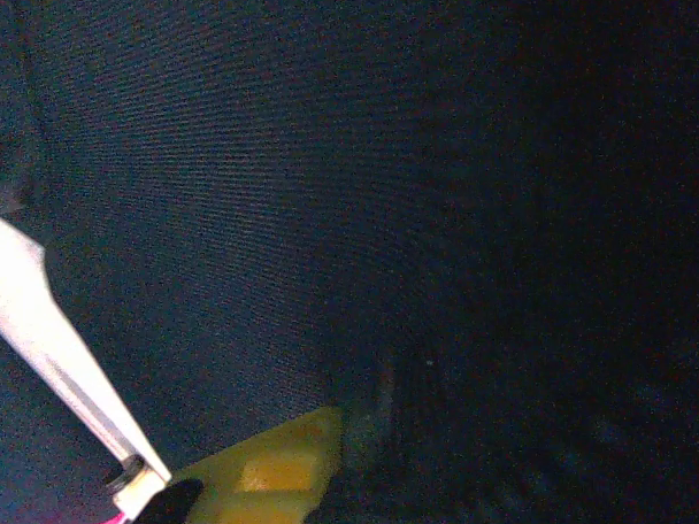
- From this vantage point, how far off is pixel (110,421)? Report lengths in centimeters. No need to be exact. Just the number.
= 48
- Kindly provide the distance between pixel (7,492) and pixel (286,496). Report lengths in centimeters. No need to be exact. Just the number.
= 70
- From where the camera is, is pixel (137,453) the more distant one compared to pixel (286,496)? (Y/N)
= Y
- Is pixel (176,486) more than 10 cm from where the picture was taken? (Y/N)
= N
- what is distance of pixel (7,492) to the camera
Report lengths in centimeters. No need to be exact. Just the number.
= 56
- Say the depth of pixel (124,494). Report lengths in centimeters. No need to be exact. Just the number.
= 47
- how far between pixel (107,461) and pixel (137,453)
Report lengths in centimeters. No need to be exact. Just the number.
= 11
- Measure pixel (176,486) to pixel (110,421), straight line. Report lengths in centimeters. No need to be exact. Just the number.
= 50
